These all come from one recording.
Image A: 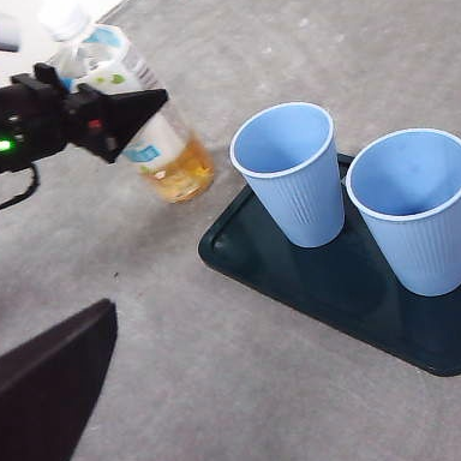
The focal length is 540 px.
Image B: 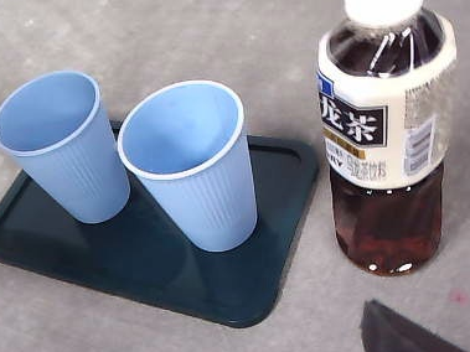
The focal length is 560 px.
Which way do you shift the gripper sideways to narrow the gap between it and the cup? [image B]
Left
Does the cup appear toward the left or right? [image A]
Right
